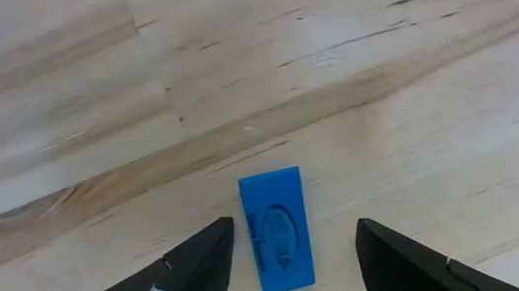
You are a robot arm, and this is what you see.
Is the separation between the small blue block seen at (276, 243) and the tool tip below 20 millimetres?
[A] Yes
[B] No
A
